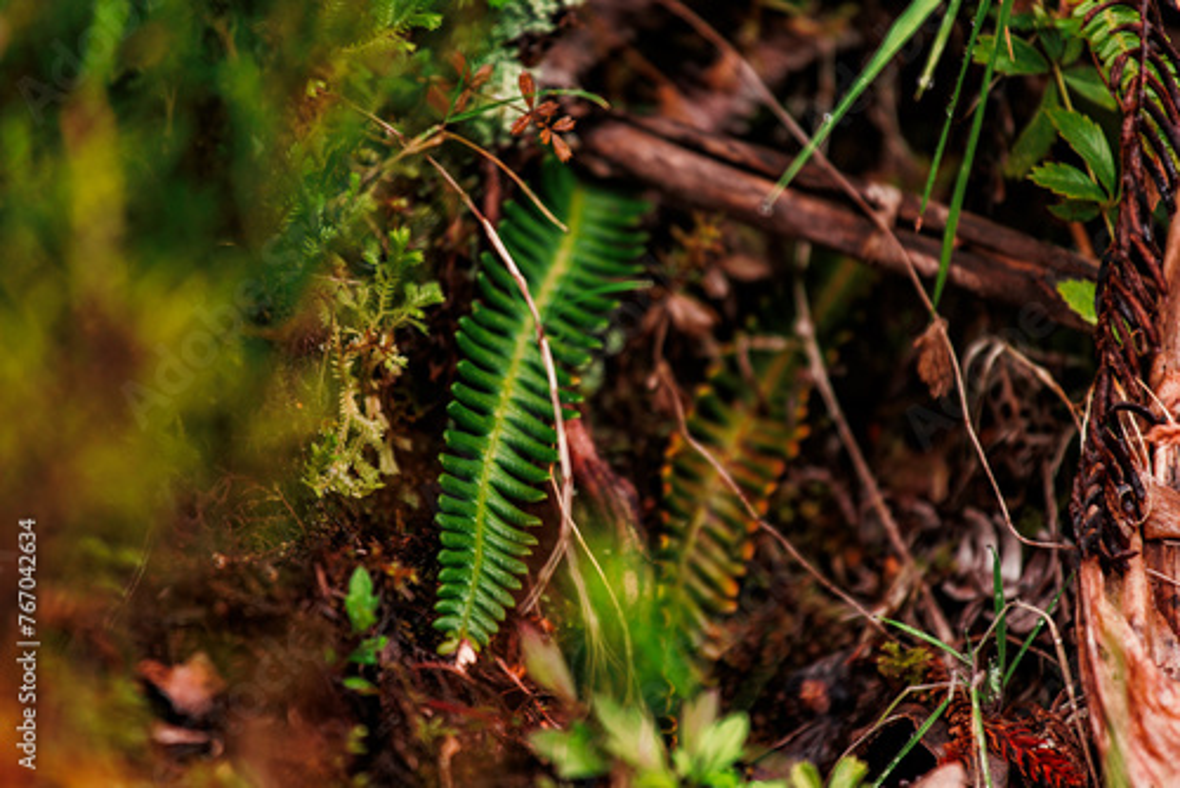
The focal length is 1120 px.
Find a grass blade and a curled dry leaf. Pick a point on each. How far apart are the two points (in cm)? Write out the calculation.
Grass blade: pixel (999, 609), depth ≈ 44.3 cm
Curled dry leaf: pixel (185, 685), depth ≈ 42.8 cm
Difference in the image plane ≈ 31.7 cm
Depth difference = 44.3 − 42.8 = 1.5 cm
Total distance = √(difference in the image plane² + depth difference²) = √(31.7² + 1.5²) = 31.7 cm
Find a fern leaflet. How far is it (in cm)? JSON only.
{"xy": [520, 390], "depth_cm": 46.3}
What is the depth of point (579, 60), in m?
0.550
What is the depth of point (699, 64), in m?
0.609
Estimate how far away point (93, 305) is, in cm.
44.2
